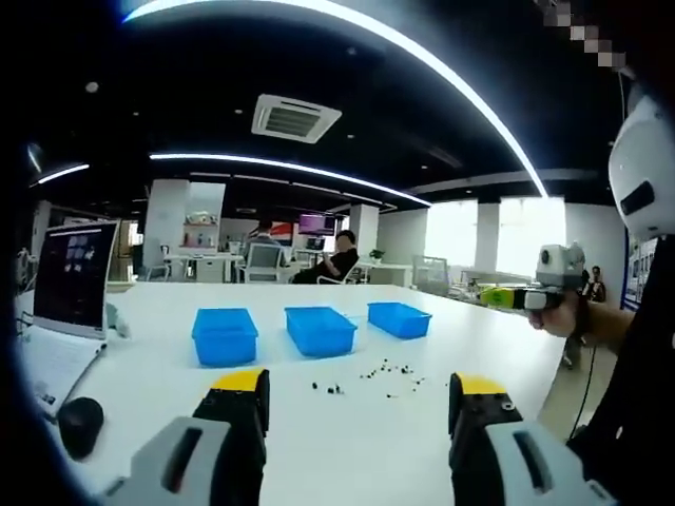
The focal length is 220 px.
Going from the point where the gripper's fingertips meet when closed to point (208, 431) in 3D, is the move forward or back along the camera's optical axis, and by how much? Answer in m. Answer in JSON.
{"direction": "back", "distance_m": 0.081}

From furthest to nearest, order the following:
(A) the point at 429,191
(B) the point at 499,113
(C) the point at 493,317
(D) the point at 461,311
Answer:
(A) the point at 429,191 > (B) the point at 499,113 > (D) the point at 461,311 > (C) the point at 493,317

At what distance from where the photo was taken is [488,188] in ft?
11.879

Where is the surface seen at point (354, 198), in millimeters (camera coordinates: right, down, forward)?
(47, -1676, 4913)

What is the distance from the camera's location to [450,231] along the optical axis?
4.583m

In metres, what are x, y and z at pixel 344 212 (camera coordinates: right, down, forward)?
(-0.203, -1.423, 5.202)

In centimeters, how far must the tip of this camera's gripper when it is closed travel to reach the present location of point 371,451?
15.0

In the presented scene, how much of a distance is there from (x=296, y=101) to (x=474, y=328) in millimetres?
2387

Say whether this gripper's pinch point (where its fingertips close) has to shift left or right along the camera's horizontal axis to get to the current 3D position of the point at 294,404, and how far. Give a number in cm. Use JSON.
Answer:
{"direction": "left", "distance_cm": 7.4}

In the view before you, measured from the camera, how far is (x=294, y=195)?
4.748 m

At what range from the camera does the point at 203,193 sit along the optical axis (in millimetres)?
3240

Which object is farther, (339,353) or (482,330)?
(482,330)

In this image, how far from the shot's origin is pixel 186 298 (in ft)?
2.076

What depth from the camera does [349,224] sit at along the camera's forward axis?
5124 millimetres

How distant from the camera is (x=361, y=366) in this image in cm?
37.7

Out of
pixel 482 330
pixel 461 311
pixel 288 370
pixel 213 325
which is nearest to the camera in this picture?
pixel 288 370

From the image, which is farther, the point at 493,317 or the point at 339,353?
the point at 493,317

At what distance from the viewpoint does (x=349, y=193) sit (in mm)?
4684

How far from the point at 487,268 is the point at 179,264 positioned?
579.6cm

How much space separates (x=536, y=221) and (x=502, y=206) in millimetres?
824

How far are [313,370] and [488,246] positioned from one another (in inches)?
184.31

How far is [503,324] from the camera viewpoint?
67.0 cm

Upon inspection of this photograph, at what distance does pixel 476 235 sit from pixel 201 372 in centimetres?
494.5

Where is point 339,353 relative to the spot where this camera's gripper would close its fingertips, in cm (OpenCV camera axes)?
(-2.5, 11.3, 29.8)

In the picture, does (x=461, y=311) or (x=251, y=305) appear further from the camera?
(x=461, y=311)

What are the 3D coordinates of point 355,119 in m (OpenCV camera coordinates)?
(0.037, -1.834, 2.225)

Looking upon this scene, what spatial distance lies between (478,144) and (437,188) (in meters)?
1.720
